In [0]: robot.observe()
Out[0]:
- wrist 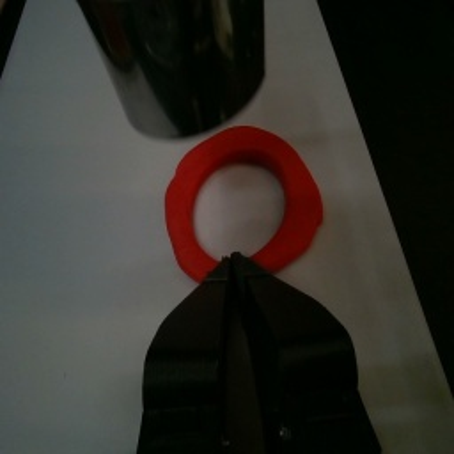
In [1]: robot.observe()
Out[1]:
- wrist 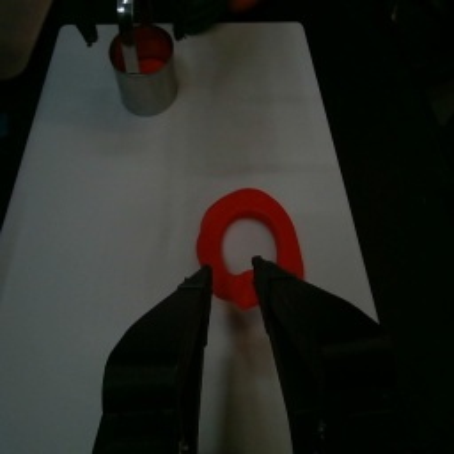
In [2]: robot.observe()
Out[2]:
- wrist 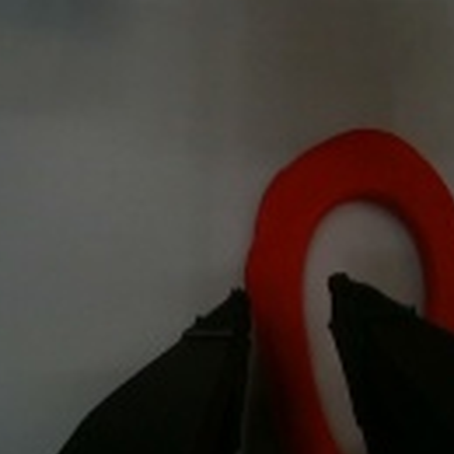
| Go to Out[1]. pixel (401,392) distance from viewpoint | 15.3 centimeters |
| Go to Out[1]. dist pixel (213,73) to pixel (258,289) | 17.1 centimeters |
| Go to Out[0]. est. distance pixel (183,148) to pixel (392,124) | 10.7 centimeters |
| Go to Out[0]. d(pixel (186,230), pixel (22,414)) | 8.7 centimeters |
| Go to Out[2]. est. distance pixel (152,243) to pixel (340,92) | 6.9 centimeters |
